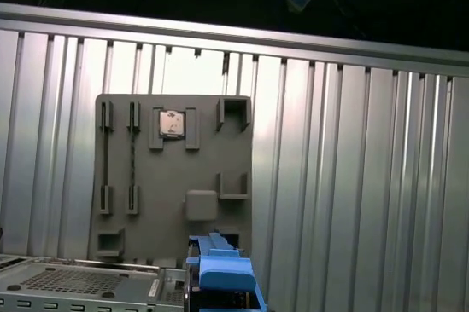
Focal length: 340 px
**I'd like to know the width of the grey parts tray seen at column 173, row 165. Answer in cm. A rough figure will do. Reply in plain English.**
roughly 20 cm

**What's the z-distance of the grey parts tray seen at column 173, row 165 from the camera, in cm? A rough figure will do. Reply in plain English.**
The grey parts tray seen at column 173, row 165 sits about 45 cm away.

